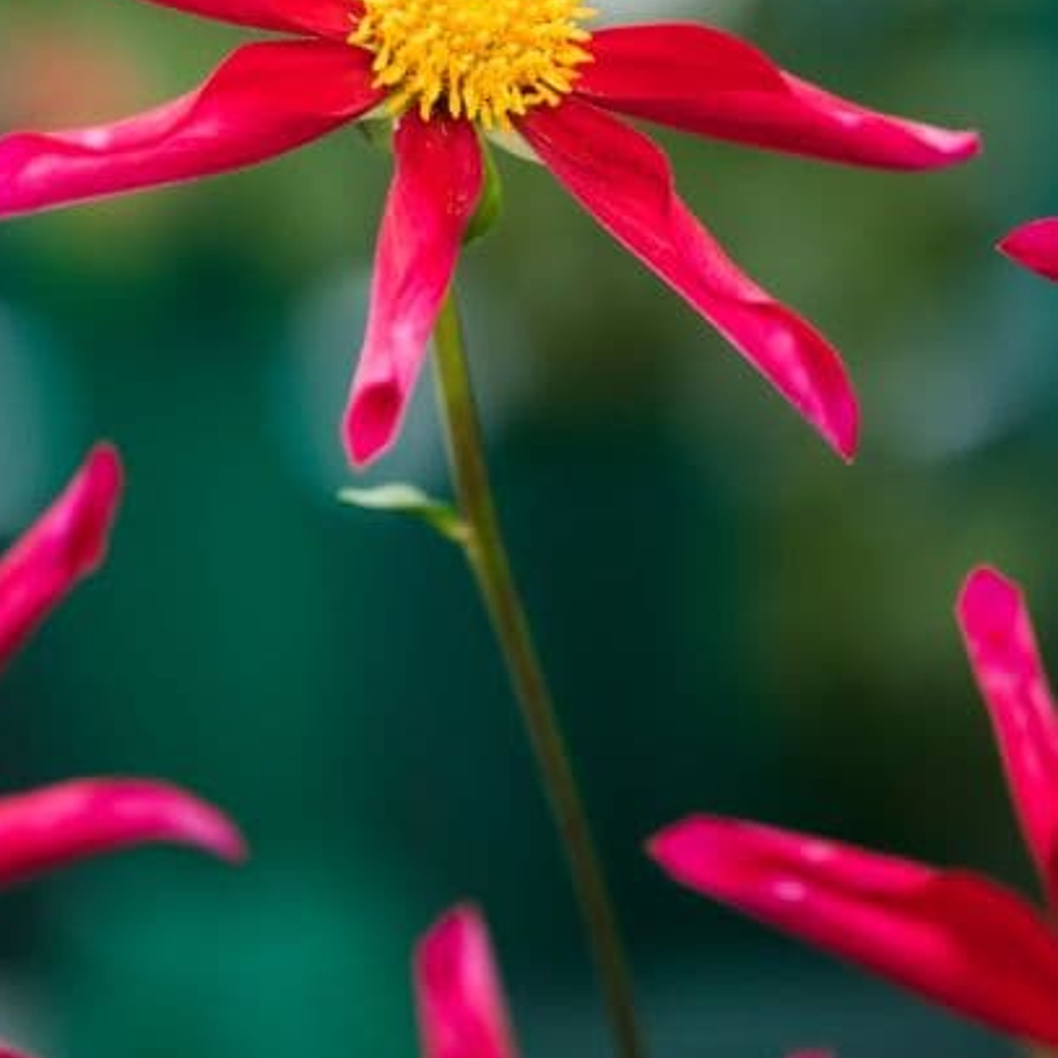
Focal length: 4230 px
Between the yellow disc floret @ <469, 16> and the small green leaf @ <406, 505>, what's the distance (centimetres)? Tell me briefly.

Estimated: 5.2 cm.

